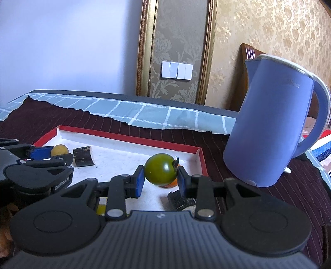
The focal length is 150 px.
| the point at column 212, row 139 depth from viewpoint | 37.2 centimetres. |
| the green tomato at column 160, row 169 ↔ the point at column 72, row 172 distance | 9.4 centimetres. |
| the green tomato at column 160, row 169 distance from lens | 12.8 centimetres. |
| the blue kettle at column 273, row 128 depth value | 20.1 centimetres. |
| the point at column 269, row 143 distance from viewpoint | 21.1 centimetres. |
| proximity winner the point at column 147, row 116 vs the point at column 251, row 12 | The point at column 147, row 116. |
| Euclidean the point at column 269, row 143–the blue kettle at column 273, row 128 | 2.6 centimetres. |
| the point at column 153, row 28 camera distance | 65.8 centimetres. |
